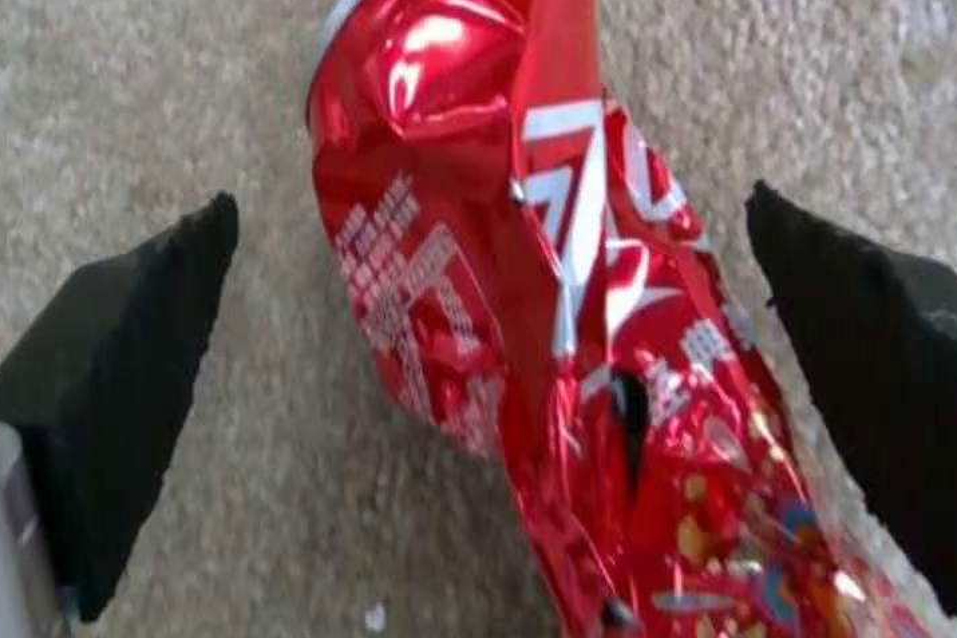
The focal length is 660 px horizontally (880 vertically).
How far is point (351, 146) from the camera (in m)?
0.094
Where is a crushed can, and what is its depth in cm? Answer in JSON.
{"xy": [548, 301], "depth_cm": 8.3}
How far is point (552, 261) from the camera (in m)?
0.082
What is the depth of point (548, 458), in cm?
8.3
